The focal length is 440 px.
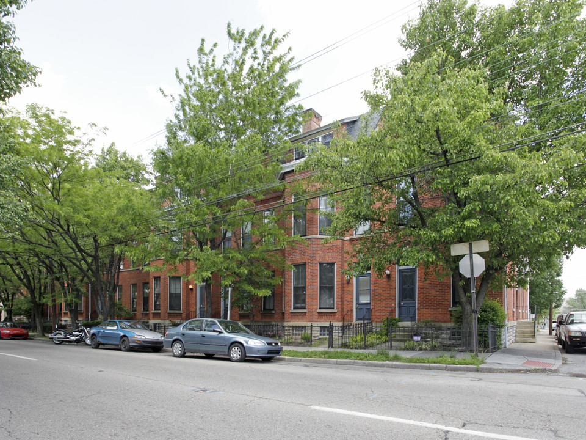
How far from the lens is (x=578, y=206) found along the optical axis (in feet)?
42.1

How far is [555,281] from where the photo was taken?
38478 mm

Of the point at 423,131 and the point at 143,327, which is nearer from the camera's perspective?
the point at 423,131

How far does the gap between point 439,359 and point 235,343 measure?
21.1 feet

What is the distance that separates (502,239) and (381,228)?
4.19 m

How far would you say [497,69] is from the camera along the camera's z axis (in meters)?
15.4

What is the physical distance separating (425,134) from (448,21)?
6.32 m

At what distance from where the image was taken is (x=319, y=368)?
1282cm

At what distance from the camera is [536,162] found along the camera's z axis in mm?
11071

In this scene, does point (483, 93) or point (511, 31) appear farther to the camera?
point (511, 31)

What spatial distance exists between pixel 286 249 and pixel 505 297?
10300 mm

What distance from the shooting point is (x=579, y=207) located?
12784mm

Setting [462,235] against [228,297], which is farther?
[228,297]

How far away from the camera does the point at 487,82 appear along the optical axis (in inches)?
555

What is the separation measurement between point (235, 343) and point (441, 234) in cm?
743

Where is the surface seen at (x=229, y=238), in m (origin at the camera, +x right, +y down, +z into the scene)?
(-3.13, 0.92, 21.86)

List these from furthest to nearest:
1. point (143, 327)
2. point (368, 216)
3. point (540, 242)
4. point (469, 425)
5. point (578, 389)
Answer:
point (143, 327), point (368, 216), point (540, 242), point (578, 389), point (469, 425)

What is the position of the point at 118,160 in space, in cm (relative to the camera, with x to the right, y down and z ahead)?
(-1315, -449, 3324)

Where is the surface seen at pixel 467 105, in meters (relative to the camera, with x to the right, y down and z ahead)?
(4.75, -3.12, 12.18)

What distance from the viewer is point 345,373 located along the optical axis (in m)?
11.4

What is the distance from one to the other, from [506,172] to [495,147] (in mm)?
926

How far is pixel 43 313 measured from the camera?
151 feet

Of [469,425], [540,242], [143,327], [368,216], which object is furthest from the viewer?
[143,327]
